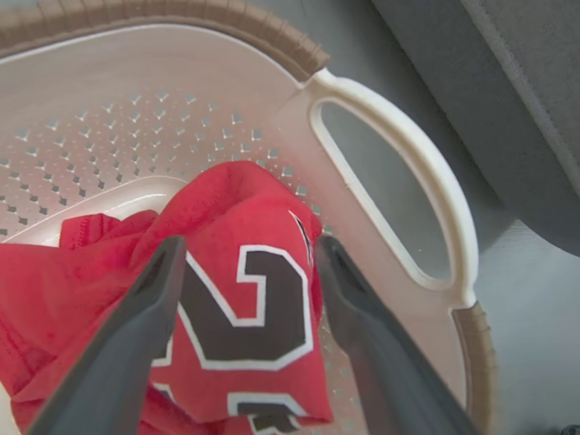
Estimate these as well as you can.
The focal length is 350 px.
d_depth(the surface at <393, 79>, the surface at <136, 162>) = 16.5cm
